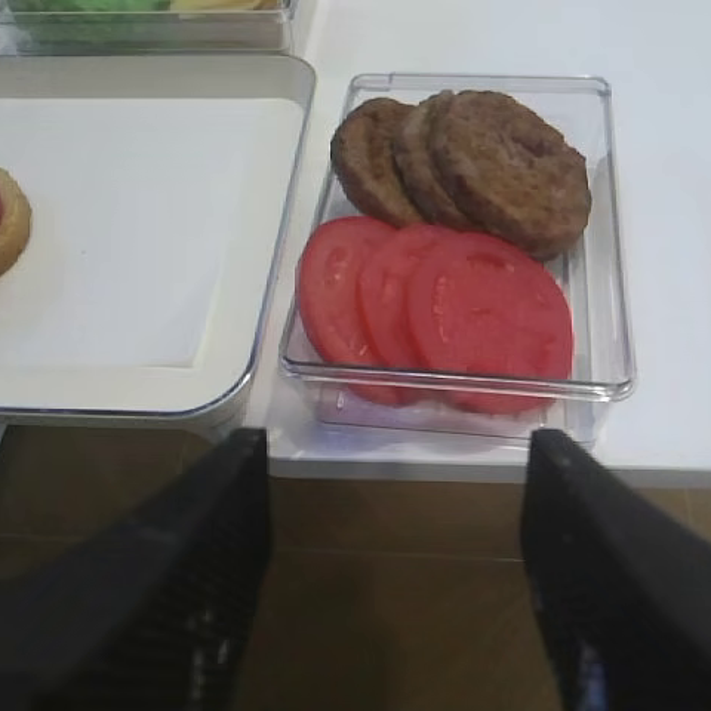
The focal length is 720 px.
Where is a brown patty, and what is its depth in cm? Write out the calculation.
Pixel: (508, 169)
Opposite edges: (435, 119), (586, 224)
Size in the image = sqrt((586 - 435)**2 + (224 - 119)**2) = 184 px
Actual size ~ 8.8 cm
Distance = focal length * actual size / size in the image = 720 * 8.8 / 184 = 34.4 cm
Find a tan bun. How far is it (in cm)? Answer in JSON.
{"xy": [2, 251], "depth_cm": 36.3}
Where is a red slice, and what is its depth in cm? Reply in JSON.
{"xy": [489, 314], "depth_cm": 30.9}
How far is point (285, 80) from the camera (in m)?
0.444
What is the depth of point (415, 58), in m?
0.476
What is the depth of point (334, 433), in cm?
31.0
